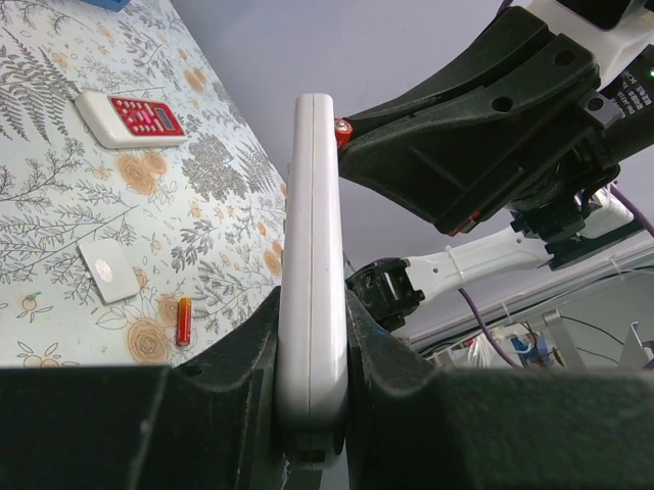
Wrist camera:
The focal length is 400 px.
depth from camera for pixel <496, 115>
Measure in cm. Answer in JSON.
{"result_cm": 17.1}
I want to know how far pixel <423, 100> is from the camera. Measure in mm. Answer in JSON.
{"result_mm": 176}
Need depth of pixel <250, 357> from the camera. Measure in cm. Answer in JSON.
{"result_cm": 8.5}
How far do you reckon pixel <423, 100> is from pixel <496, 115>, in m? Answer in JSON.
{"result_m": 0.032}
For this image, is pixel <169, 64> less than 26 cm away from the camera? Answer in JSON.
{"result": false}
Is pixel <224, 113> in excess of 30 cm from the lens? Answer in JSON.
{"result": true}
